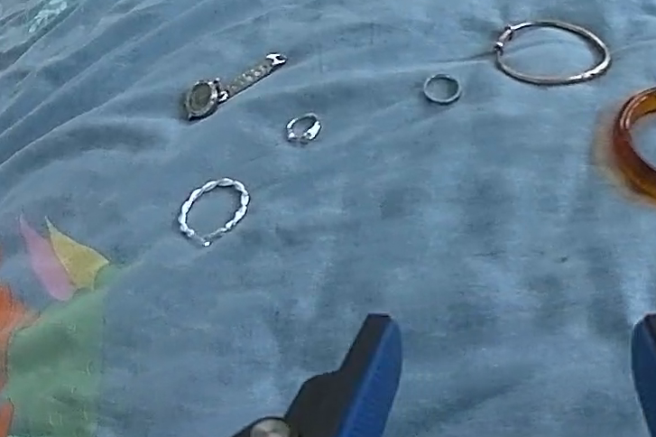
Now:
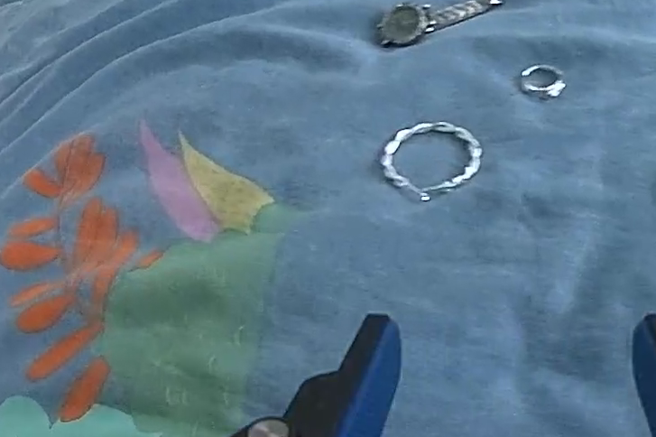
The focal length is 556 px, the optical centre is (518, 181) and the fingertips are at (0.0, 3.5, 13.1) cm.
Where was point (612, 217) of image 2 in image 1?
[347, 235]
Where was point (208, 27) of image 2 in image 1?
[62, 127]
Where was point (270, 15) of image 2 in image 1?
[105, 109]
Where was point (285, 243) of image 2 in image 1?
[112, 293]
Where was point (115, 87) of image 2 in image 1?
[2, 188]
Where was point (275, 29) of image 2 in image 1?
[107, 121]
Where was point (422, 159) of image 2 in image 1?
[207, 211]
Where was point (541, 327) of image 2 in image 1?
[291, 334]
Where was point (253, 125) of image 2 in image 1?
[94, 204]
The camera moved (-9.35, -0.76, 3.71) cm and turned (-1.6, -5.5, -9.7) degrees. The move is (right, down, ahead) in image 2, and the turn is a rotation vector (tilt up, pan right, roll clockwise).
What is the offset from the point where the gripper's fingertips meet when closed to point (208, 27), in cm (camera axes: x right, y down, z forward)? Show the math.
Same point in image 1: (62, 127)
Lens distortion: too large to triangulate
Estimated depth ≈ 26.7 cm
Right of the camera ≈ -17.3 cm
Down from the camera ≈ -8.6 cm
Offset = (right, down, depth) − fingertips = (-17.3, -8.6, 26.7) − (0.0, 3.5, 13.1) = (-17.3, -12.1, 13.6) cm
Between the fingers? no
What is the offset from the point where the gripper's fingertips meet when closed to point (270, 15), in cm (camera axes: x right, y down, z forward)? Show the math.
Same point in image 1: (105, 109)
Lens distortion: too large to triangulate
Estimated depth ≈ 27.5 cm
Right of the camera ≈ -13.7 cm
Down from the camera ≈ -9.1 cm
Offset = (right, down, depth) − fingertips = (-13.7, -9.1, 27.5) − (0.0, 3.5, 13.1) = (-13.7, -12.6, 14.4) cm
Between the fingers? no
